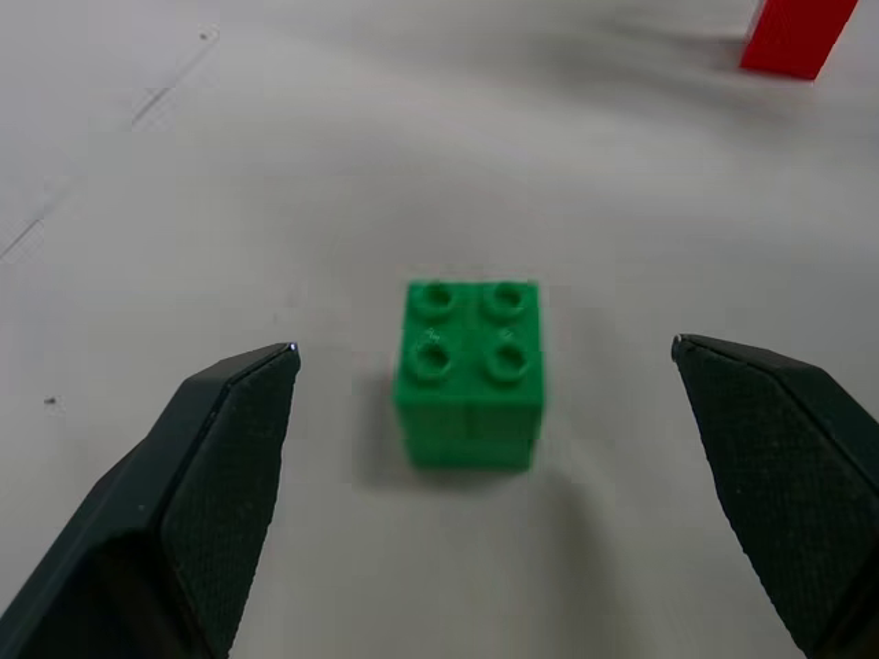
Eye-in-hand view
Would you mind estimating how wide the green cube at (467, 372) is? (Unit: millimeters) 32 millimeters
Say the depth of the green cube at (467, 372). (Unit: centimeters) 11.8 centimeters
